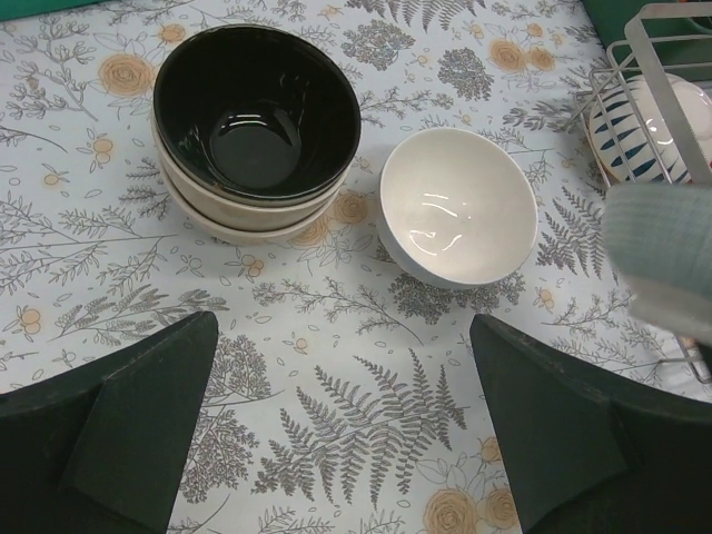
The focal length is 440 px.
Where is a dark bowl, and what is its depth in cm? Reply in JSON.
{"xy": [258, 116], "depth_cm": 27.9}
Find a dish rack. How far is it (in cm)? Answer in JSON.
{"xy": [643, 61], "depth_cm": 32.3}
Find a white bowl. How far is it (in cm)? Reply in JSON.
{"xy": [458, 205], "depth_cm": 33.9}
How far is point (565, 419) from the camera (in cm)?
8.7
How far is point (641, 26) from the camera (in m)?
0.328
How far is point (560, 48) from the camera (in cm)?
46.2
